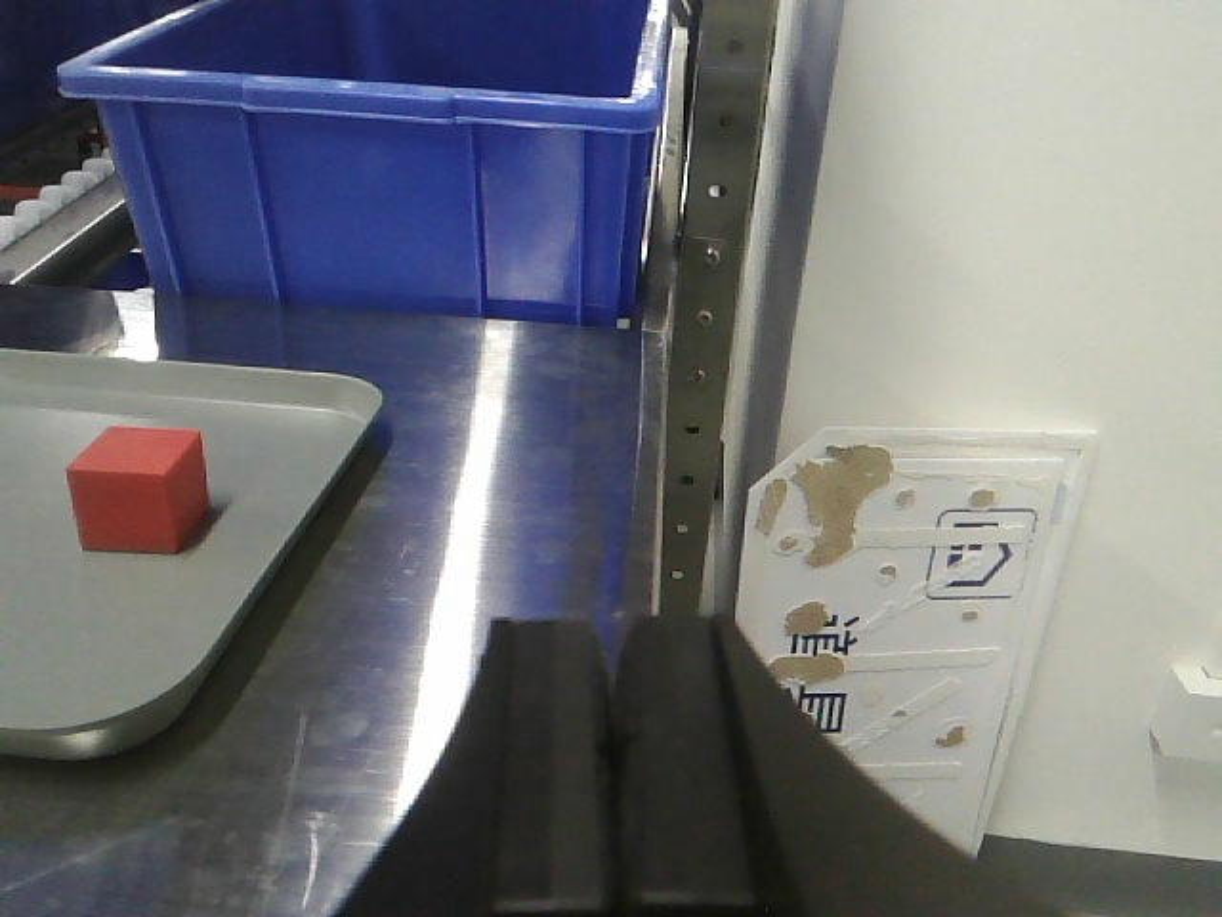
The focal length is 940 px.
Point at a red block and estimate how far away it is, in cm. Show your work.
Pixel: (134, 488)
Edges: (138, 426), (138, 553)
Span in pixels = 553 - 426 = 127 px
Real span: about 4.8 cm
Distance = focal length * real span / span in pixels = 940 * 4.8 / 127 = 35.5 cm
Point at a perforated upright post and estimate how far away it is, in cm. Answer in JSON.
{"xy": [707, 287], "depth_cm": 72.3}
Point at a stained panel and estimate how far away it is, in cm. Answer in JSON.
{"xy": [917, 595], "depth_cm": 89.9}
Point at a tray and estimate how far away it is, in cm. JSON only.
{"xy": [115, 652], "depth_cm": 30.9}
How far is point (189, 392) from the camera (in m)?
0.470
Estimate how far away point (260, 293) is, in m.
0.622
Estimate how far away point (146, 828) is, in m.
0.256
